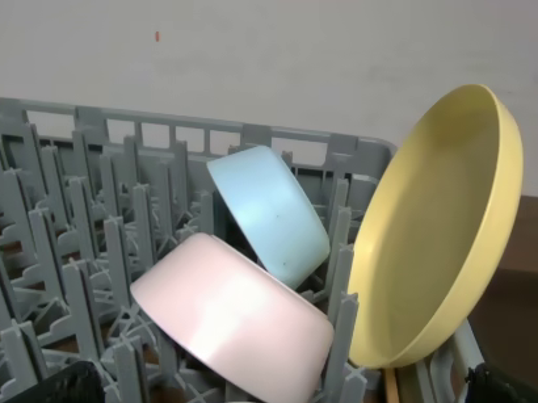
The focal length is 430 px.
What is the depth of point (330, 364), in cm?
26.1
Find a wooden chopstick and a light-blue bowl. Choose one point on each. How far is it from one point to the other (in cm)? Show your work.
Wooden chopstick: at (391, 393), depth ~ 27.0 cm
Light-blue bowl: at (257, 185), depth ~ 28.4 cm
Gap across the image ~ 15.8 cm
Depth gap = 28.4 - 27.0 = 1.4 cm
Straight-line distance = sqrt(gap across the image**2 + depth gap**2) = sqrt(15.8**2 + 1.4**2) = 15.9 cm
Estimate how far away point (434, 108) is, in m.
0.295
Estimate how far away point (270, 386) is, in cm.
19.0
